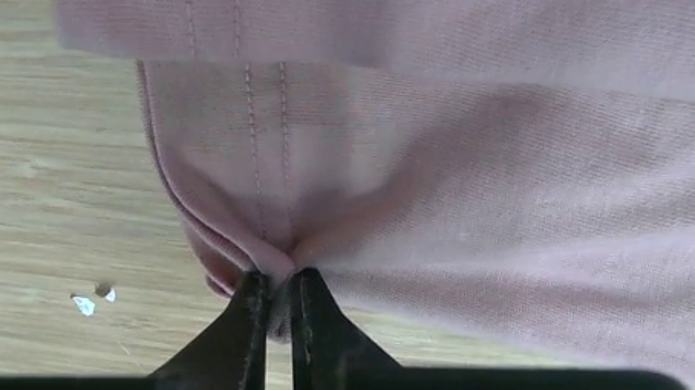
If the gripper's shell got scuffed by the white scrap @ (x=84, y=305), which side, left or right in the camera's view, would the scuff least likely be on?
A: right
B: left
A: right
Would pushing the white scrap @ (x=84, y=305) toward the gripper mean moving it leftward in the camera's view?
A: yes
B: no
B: no
